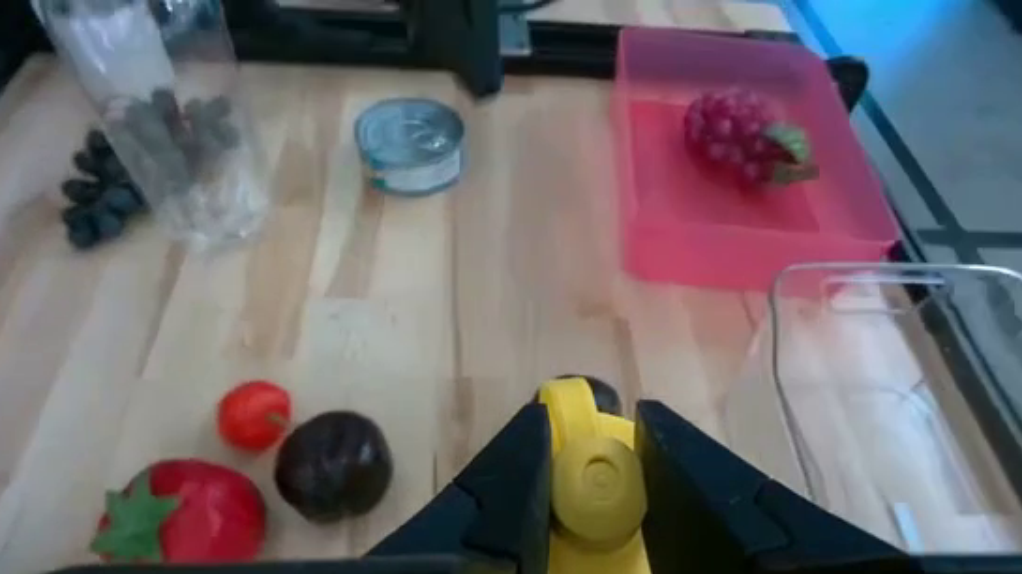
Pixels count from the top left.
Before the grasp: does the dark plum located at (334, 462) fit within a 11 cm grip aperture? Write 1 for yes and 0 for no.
1
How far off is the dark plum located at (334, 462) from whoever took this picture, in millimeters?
294 mm
